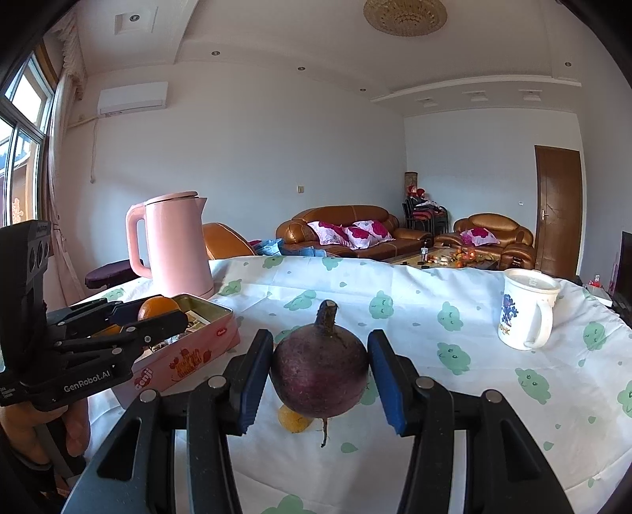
| closer to camera (the dark purple beet-like fruit seen at (320,374) vs the small yellow fruit seen at (294,420)) | the dark purple beet-like fruit |
| the dark purple beet-like fruit seen at (320,374) to the small yellow fruit seen at (294,420) dist | 11 centimetres |
| pixel (284,155) z distance from camera | 279 centimetres |
| shallower of pixel (503,231) and pixel (381,182) | pixel (503,231) |
| proximity winner pixel (478,338) vs pixel (452,265) | pixel (478,338) |
